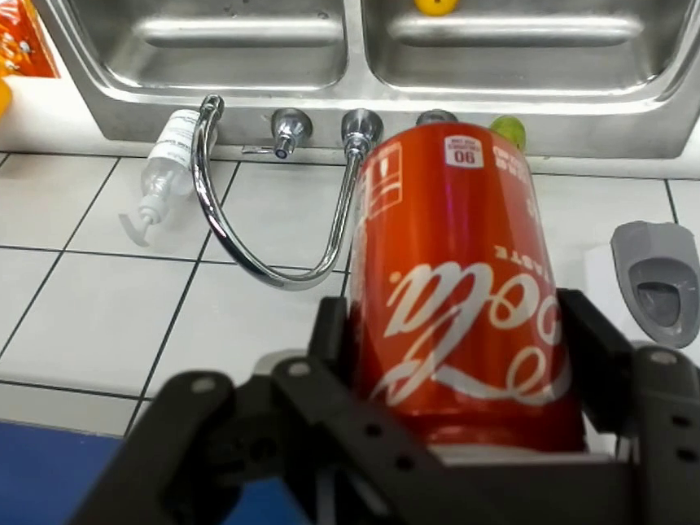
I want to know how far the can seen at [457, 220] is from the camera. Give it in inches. Somewhere near 5.8 inches.
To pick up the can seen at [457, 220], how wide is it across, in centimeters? Approximately 5.1 centimeters.
